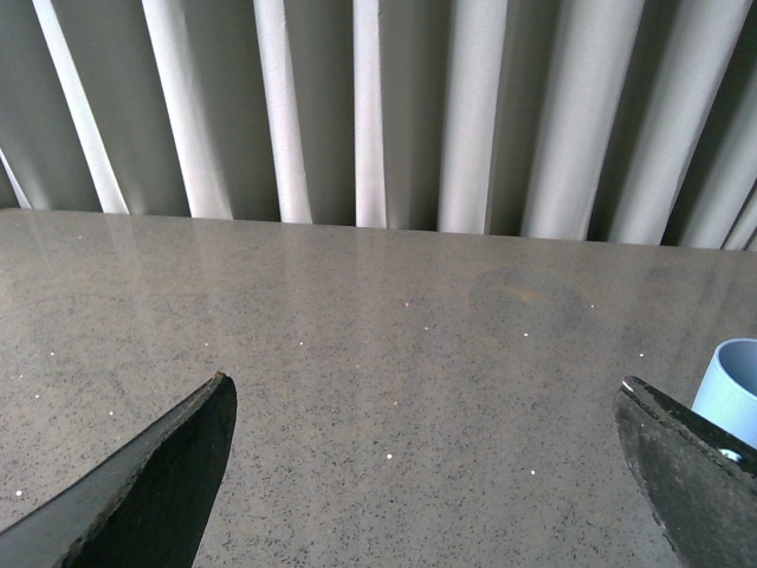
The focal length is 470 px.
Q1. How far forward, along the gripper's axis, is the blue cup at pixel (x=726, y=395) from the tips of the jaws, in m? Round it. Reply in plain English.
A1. The along-axis distance from the fingertips to the blue cup at pixel (x=726, y=395) works out to 0.16 meters.

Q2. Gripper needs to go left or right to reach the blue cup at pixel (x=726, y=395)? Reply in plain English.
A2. Relative to the end effector, the blue cup at pixel (x=726, y=395) falls on the right.

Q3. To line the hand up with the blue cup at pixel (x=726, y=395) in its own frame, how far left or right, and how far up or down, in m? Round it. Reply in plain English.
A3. In the tool frame, pointing the fingers straight at the blue cup at pixel (x=726, y=395) calls for a shift of 0.22 meters right and 0.15 meters down.

